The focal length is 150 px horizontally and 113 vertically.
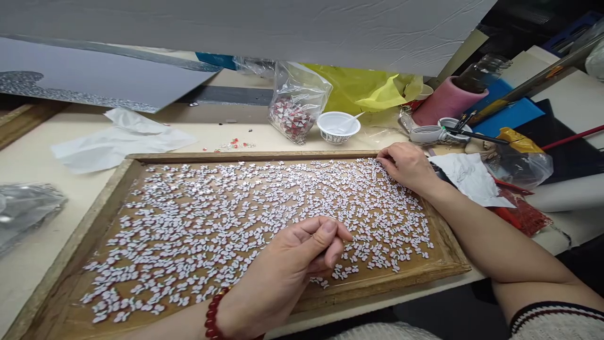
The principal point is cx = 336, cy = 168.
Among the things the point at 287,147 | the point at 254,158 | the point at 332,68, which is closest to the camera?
the point at 254,158

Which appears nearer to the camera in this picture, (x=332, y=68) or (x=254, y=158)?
(x=254, y=158)

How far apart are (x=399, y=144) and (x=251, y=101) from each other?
14.61 inches

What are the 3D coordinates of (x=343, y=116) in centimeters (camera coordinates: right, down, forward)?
(1.5, -14.3, 30.7)

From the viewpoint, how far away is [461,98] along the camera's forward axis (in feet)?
1.055

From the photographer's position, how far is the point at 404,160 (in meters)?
0.236

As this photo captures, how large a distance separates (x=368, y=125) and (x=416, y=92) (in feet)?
0.437

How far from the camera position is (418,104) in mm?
401

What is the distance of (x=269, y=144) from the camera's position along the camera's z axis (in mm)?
298

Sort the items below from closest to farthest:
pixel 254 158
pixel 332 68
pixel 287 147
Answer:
pixel 254 158
pixel 287 147
pixel 332 68

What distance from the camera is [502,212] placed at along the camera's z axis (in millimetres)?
270

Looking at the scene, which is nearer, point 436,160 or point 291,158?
point 291,158

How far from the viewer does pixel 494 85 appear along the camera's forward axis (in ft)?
1.079

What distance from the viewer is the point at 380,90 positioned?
0.252 metres

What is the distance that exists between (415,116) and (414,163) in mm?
283

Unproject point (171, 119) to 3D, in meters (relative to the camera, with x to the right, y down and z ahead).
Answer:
(-0.326, -0.129, 0.295)

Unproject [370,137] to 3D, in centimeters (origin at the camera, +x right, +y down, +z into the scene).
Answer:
(8.2, -10.1, 35.6)

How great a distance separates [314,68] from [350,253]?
46.4 cm

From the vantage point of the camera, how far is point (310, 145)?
0.315 m

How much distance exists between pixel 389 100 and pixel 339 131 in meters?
0.126

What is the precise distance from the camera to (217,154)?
24.9 centimetres

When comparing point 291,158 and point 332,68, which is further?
point 332,68

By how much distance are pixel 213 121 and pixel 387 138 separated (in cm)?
38.7
